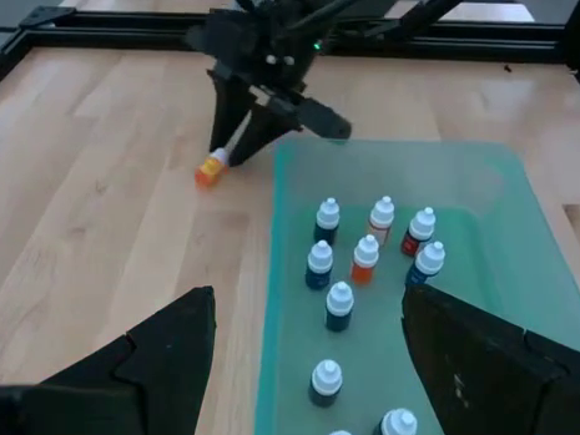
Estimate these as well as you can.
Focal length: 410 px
[request] Looking at this photo, would you say the spot at pixel (x=46, y=370) is nearer to the camera than the spot at pixel (x=443, y=198)?
[reply] Yes.
[request] Guess how far the spot at pixel (x=363, y=185) is from the lens. Use centimeters.
[reply] Approx. 36 cm.
[request] I need to know if the spot at pixel (x=221, y=374) is closer than 20 cm to the camera.
[reply] No.
[request] How much more depth does the spot at pixel (x=84, y=104) have than the spot at pixel (x=382, y=167) in centimeters?
[reply] Approx. 13 cm.
